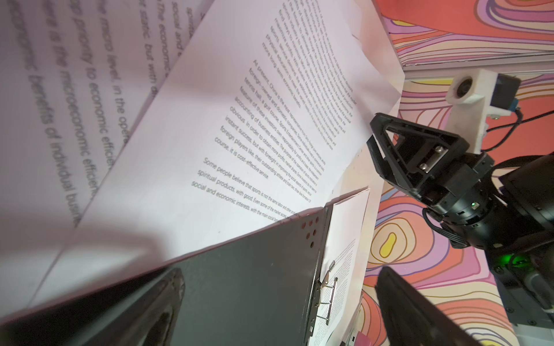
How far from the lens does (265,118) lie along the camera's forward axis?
0.135 m

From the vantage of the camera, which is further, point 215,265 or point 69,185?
point 215,265

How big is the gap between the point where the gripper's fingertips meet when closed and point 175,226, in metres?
0.058

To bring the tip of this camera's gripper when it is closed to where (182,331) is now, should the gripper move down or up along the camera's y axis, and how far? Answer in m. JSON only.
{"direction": "down", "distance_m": 0.037}

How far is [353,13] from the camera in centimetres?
21.1

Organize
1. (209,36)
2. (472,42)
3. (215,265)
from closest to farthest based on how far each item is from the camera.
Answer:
(209,36) < (215,265) < (472,42)

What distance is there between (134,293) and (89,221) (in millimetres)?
38

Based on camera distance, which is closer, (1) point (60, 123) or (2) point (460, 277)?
(1) point (60, 123)

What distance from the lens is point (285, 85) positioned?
0.476 feet

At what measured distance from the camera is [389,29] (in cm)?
38.3

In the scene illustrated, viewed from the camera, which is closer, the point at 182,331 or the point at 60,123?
the point at 60,123

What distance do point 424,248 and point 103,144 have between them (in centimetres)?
77.5

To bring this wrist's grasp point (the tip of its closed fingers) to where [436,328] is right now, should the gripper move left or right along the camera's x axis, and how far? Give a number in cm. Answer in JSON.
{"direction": "right", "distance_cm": 5.1}

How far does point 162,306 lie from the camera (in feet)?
0.257

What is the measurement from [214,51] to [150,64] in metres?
0.032

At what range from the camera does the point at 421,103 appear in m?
0.574

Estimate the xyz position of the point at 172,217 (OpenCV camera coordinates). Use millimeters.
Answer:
(-53, 22, 97)

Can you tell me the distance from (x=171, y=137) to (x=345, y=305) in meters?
0.573

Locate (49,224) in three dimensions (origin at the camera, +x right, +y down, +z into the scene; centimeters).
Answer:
(-7.6, 1.7, 6.5)

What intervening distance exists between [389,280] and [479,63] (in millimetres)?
661

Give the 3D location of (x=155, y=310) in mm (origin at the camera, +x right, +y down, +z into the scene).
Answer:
(-47, 50, 74)

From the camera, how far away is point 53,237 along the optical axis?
66 mm

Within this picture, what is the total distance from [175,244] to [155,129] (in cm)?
5.5

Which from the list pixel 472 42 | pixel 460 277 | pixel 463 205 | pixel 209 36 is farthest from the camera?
pixel 460 277

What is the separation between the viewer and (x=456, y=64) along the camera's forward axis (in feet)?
1.639

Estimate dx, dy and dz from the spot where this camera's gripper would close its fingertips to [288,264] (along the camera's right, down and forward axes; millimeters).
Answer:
(11, 42, 108)

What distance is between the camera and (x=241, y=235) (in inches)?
5.45
